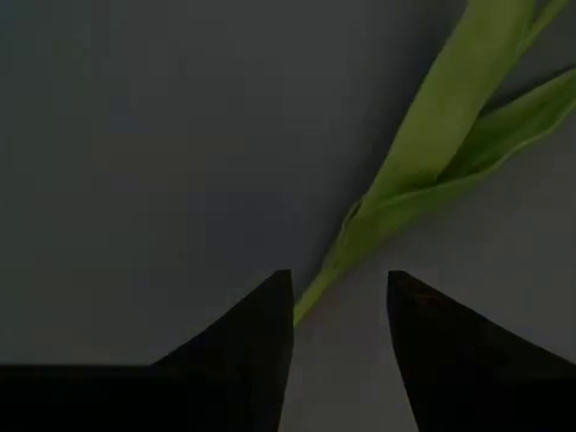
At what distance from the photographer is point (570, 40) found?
0.11m

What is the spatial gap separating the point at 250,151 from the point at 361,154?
0.03 meters

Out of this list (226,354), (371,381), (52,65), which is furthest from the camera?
(371,381)

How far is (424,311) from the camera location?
78 mm

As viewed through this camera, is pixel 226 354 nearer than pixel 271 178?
Yes

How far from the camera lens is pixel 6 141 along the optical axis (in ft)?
0.36

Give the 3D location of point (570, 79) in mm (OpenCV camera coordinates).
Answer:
(84, -40, 111)

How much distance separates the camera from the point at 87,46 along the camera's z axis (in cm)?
10.4

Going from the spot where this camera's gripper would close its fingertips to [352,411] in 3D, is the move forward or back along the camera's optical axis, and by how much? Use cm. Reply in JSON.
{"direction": "forward", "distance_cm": 3.5}

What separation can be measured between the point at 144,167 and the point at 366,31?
0.07m

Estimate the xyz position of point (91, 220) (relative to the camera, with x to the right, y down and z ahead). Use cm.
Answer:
(-5.8, 0.1, 11.7)

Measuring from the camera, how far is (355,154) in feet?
0.39

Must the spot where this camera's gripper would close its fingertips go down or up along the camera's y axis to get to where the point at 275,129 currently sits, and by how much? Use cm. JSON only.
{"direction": "up", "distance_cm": 4.4}

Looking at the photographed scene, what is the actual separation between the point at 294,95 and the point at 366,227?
4.5 centimetres

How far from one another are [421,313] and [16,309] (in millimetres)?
120

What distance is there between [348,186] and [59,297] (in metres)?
0.10

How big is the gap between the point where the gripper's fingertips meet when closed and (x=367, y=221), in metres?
0.02

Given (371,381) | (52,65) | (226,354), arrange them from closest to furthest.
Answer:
(226,354) < (52,65) < (371,381)

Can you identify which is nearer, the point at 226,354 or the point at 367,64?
the point at 226,354

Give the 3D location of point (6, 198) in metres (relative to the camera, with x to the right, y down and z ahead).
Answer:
(-0.080, -0.005, 0.114)

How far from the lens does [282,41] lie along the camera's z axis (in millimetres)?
107

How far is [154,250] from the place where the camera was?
0.397 ft

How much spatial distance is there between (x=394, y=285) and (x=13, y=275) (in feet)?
0.36

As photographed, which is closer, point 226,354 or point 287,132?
point 226,354

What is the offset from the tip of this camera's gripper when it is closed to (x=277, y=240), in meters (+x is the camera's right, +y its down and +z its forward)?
(-0.019, -0.011, 0.014)

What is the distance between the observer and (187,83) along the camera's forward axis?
109 mm

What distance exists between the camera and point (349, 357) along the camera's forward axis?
0.444 feet
